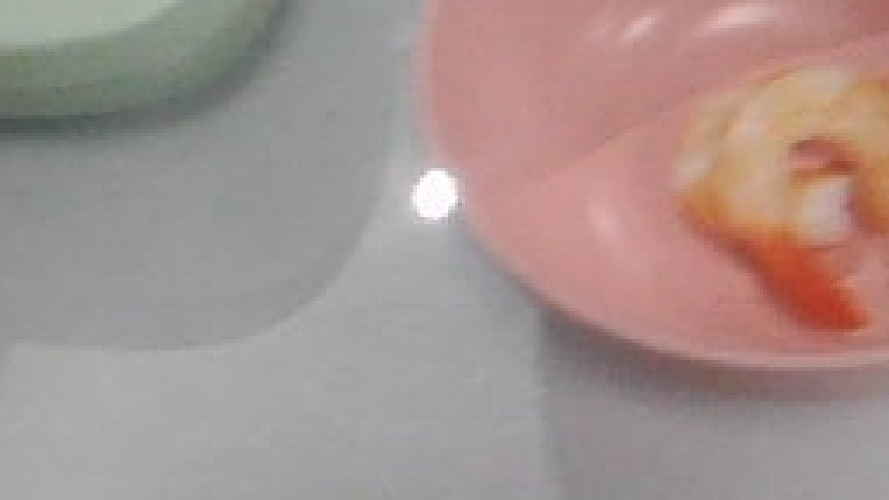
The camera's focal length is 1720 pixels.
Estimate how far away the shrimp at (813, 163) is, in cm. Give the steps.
True size ≈ 4.5 cm
Endpoints: (752, 263), (866, 79)
Size in pixels = √((866 - 752)² + (263 - 79)²) = 216 px
Distance = focal length × true size / size in pixels = 1720 × 4.5 / 216 = 35.8 cm
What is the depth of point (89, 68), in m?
0.353
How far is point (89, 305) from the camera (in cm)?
38.4
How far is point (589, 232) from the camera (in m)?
0.341
